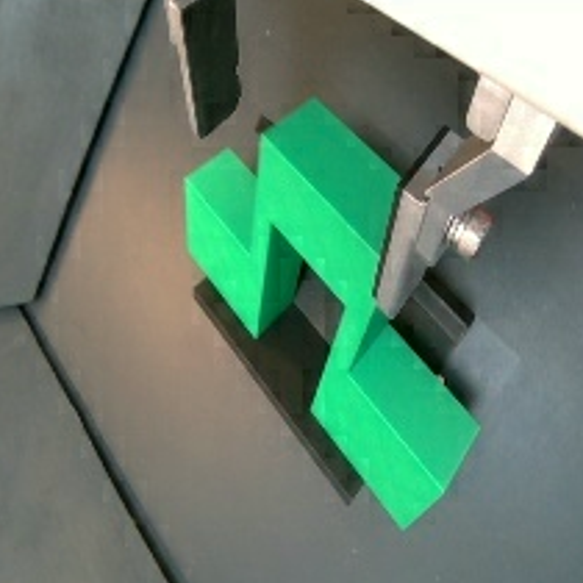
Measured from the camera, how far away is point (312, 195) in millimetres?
154

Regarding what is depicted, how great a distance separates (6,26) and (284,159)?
25.6 centimetres

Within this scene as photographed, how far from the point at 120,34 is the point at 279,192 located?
0.21 meters

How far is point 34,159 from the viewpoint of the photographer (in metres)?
0.32

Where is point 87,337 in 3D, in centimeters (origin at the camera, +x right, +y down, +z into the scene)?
(-16.5, 2.8, 34.2)

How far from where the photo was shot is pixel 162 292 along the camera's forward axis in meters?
0.31

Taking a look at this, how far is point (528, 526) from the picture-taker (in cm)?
21.0

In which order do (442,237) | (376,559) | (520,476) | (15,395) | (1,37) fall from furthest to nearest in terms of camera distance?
(15,395) → (1,37) → (376,559) → (520,476) → (442,237)

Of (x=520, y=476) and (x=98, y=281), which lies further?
(x=98, y=281)

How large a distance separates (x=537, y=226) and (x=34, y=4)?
327mm

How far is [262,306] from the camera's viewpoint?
22.1 cm

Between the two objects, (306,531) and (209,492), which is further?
(209,492)

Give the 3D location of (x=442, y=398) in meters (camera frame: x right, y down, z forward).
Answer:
(0.065, 0.034, 0.189)

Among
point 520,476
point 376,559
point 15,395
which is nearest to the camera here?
point 520,476

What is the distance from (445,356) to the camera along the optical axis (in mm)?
219

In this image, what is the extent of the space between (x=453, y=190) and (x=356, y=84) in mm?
157

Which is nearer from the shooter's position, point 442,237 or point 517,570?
point 442,237

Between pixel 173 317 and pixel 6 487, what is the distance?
6.32 inches

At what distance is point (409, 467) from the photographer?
0.18m

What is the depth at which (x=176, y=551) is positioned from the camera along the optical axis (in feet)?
1.00

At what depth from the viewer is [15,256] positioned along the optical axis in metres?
0.35

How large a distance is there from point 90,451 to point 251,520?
14.2 centimetres

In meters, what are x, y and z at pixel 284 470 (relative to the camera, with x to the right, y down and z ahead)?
(-0.004, 0.082, 0.266)
